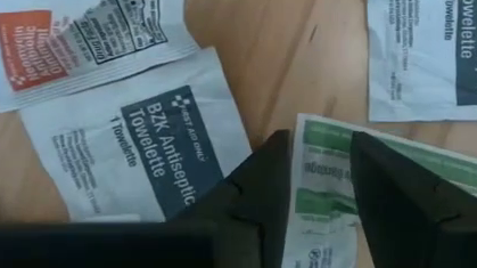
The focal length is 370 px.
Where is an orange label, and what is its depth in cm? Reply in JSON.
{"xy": [33, 67], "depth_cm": 10.2}
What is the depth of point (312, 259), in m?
0.110
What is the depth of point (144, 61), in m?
0.104
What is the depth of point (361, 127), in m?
0.112
